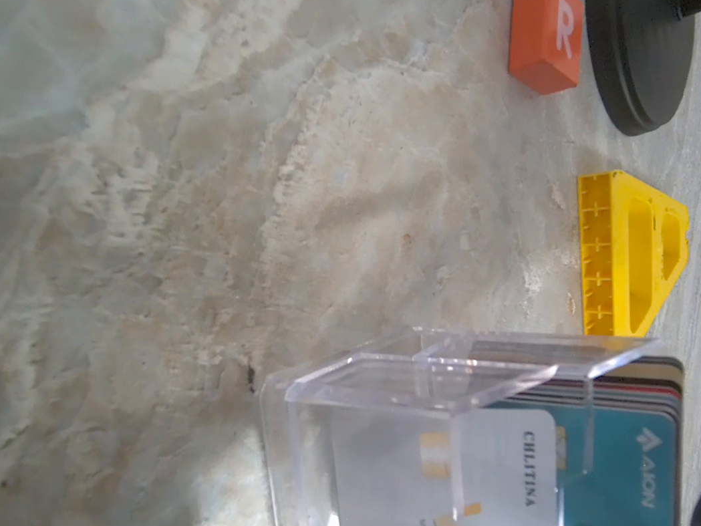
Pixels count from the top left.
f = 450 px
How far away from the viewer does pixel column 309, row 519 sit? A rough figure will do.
~12 centimetres
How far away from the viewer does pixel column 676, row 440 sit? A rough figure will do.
~10 centimetres
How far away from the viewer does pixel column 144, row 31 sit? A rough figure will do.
~10 centimetres
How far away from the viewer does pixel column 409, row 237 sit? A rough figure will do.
~15 centimetres
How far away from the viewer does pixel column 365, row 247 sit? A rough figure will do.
~14 centimetres
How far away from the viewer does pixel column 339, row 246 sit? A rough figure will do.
~13 centimetres
